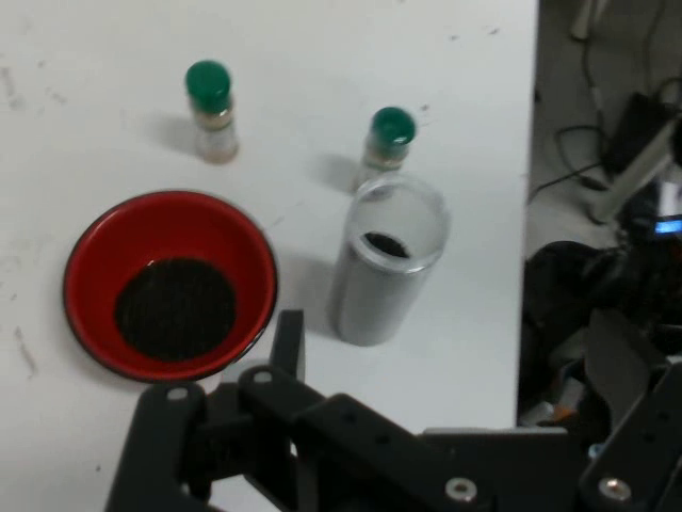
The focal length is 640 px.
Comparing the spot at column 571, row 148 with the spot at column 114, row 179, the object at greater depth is the spot at column 571, row 148.
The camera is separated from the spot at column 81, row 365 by 0.51 meters.
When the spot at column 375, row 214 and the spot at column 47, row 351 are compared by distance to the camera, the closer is the spot at column 375, row 214.
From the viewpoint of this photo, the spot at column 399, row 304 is 0.45 meters away.
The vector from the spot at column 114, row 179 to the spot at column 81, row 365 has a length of 0.17 meters.
